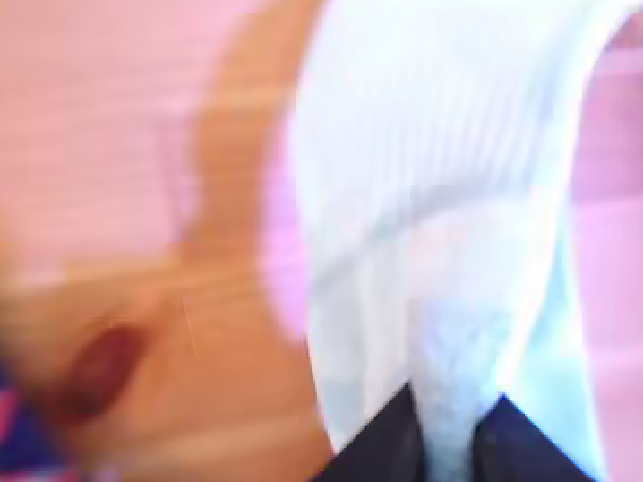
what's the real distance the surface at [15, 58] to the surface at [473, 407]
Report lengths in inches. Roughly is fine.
6
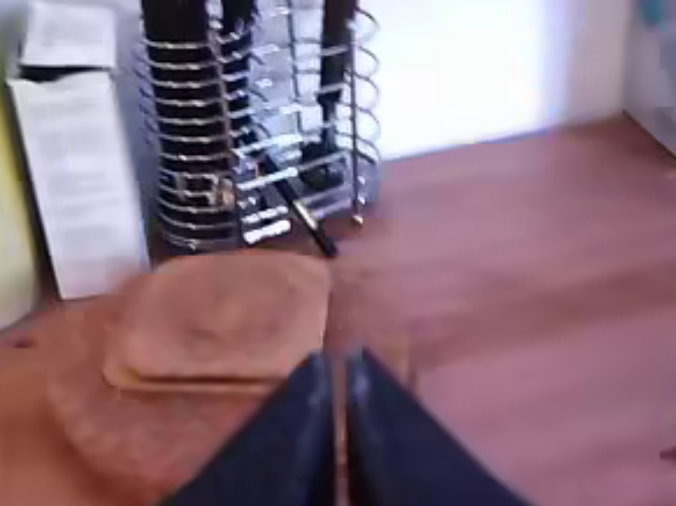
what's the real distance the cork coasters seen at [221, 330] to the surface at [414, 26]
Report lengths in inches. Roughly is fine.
12
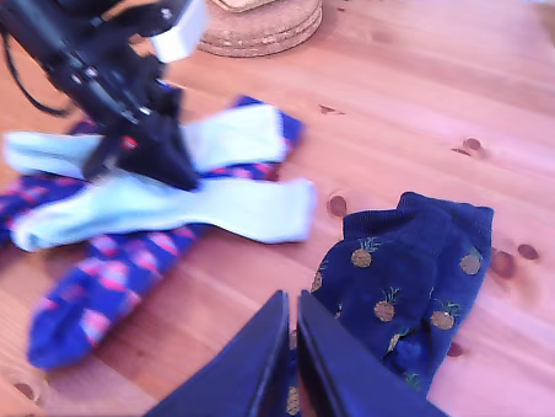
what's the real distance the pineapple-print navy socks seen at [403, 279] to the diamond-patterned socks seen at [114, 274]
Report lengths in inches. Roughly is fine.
8
